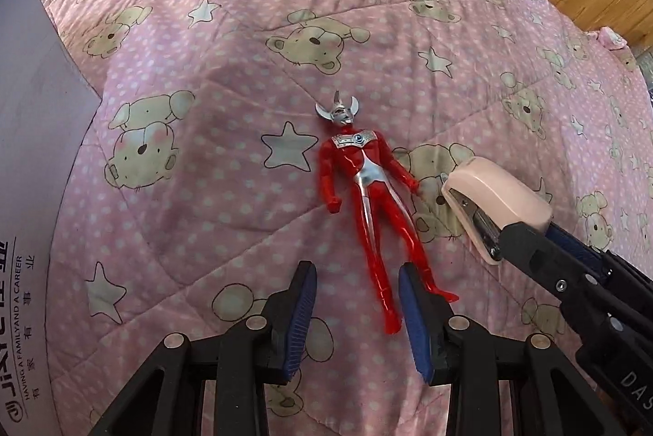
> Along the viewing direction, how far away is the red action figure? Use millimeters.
It's about 132mm away.
